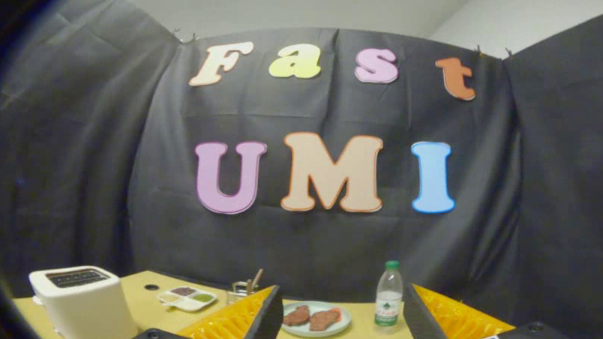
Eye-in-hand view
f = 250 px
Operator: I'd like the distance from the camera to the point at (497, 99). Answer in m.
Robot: 0.852 m
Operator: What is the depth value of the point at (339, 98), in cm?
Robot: 97.0 cm
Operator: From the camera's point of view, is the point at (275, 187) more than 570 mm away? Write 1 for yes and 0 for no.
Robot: 1
